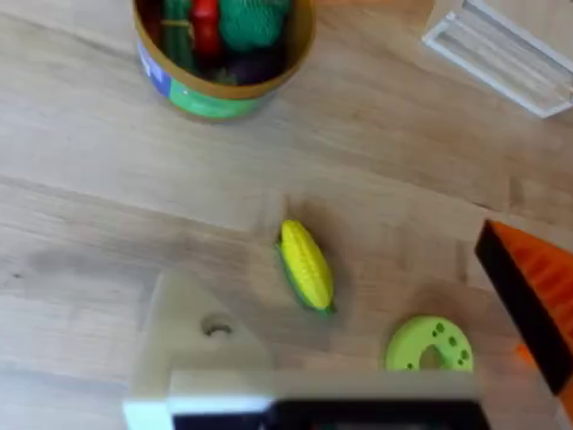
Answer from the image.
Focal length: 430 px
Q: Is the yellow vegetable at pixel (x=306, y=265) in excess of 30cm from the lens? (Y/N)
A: Y.
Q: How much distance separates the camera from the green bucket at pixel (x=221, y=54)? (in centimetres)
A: It's about 36cm away.
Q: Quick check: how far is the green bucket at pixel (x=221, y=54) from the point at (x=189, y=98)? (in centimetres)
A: Straight line: 5cm.
